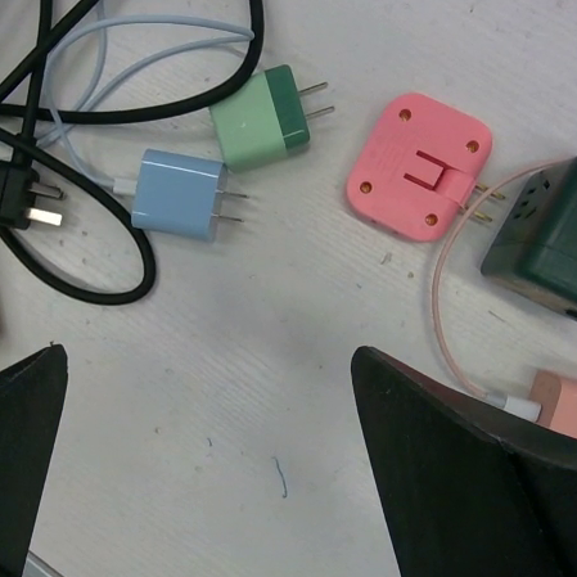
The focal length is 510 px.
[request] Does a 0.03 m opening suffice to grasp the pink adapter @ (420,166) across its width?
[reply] No.
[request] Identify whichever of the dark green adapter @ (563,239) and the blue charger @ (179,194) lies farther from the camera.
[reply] The blue charger.
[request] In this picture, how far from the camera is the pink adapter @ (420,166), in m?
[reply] Approx. 0.248 m.
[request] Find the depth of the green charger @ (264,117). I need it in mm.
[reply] Approx. 249 mm.
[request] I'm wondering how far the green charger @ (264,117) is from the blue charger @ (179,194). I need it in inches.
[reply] Approx. 2.2 in.
